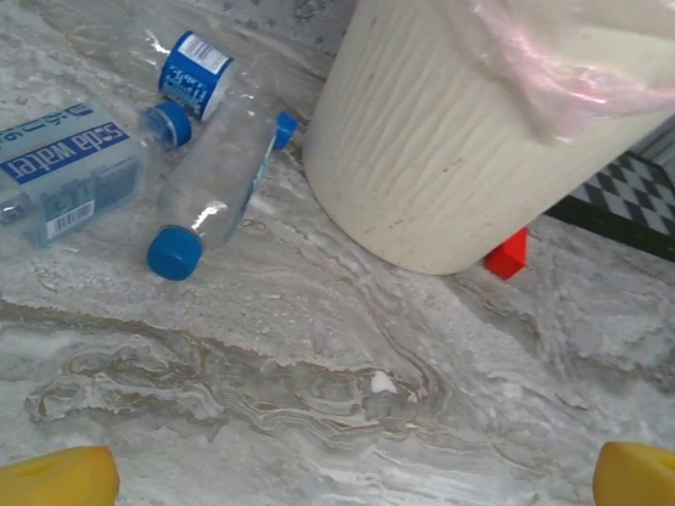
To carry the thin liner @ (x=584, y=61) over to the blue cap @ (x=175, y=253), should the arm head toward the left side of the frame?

Yes.

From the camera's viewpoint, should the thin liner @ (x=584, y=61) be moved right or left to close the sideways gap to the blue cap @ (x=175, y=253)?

Left.

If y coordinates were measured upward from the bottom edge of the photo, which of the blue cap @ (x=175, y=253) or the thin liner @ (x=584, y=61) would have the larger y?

The thin liner.

